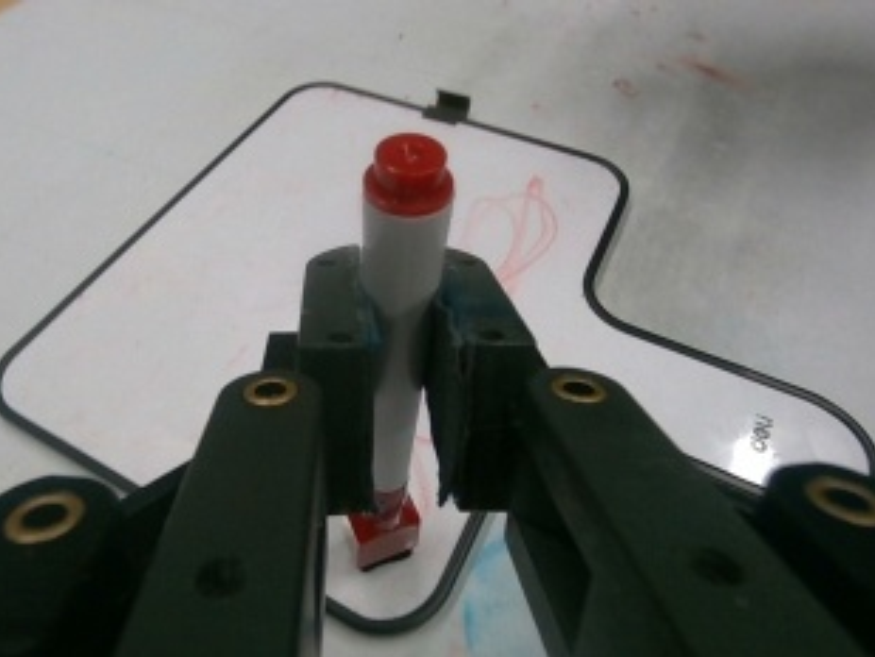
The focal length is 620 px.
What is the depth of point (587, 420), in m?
0.073
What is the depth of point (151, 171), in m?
0.266
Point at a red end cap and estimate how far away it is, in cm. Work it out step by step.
Pixel: (406, 176)
Edge pixels: (407, 134), (407, 216)
Size in the image = 216 - 134 = 82 px
True size ~ 1.2 cm
Depth = focal length * true size / size in the image = 620 * 1.2 / 82 = 9.1 cm
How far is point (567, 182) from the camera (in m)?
0.248
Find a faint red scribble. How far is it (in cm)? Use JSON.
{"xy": [519, 213], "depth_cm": 23.7}
